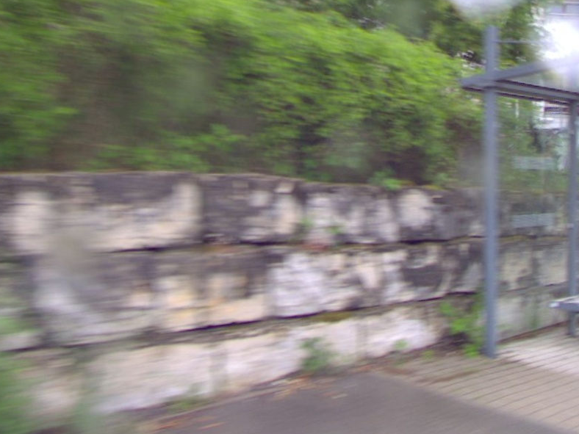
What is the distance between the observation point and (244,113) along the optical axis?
5.88 m

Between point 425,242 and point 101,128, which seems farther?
point 425,242

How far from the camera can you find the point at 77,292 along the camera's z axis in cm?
418

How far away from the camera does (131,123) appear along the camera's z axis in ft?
17.3

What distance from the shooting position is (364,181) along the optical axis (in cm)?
607

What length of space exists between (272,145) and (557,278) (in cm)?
385

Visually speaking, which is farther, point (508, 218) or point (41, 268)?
point (508, 218)

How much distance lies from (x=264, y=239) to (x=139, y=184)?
3.61ft

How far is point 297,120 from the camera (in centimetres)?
605

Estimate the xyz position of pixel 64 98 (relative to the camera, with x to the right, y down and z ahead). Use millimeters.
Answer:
(-1558, -793, 5018)

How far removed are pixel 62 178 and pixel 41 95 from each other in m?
1.22

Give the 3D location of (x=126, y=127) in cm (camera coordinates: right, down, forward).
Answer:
(-118, -63, 527)

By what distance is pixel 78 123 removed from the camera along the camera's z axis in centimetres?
503

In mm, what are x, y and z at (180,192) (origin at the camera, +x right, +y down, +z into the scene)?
(-727, -155, 4853)

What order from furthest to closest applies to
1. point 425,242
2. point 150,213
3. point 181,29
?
point 425,242 → point 181,29 → point 150,213

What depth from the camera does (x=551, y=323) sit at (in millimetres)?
7537

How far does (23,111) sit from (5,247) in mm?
961

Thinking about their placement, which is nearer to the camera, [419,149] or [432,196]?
[432,196]

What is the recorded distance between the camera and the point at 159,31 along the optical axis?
16.3 feet

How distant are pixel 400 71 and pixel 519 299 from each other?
2552 millimetres

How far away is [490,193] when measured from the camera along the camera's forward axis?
7.21m

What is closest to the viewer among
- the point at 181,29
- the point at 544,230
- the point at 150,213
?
the point at 150,213

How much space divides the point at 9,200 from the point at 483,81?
386 cm
